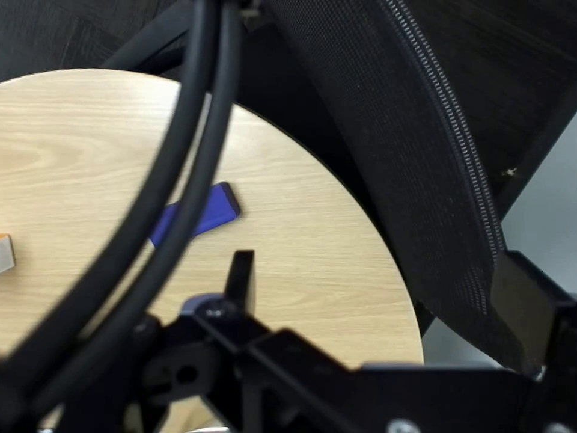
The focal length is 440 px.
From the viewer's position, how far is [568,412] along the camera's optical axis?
7.3cm

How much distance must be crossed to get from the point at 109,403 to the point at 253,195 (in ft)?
1.706

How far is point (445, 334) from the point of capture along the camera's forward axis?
47.75 inches

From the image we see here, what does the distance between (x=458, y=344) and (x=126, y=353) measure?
3.797 feet

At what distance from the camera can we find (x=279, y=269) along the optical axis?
2.052 ft

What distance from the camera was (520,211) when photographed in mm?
1174

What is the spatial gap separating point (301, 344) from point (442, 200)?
332mm

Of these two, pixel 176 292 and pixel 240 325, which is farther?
pixel 176 292

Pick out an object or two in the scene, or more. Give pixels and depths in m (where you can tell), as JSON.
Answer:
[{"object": "black-ended blue block", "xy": [217, 211], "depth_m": 0.581}, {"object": "black mesh chair", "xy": [404, 151]}]

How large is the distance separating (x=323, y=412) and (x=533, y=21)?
1.411 m

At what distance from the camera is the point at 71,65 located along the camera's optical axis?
135.2 centimetres

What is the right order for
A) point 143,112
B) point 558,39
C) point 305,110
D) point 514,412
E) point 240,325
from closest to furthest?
point 514,412 → point 240,325 → point 143,112 → point 305,110 → point 558,39

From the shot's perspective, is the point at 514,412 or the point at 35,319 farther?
the point at 35,319

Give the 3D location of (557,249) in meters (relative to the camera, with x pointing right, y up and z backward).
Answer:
(0.569, -0.070, -0.932)

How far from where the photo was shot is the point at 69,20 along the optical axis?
4.340 ft

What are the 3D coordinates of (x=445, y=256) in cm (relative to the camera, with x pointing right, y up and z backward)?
(15.6, -4.0, -43.7)

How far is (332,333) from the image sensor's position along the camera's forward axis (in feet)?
2.127

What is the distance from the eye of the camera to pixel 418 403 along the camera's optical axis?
0.278 feet
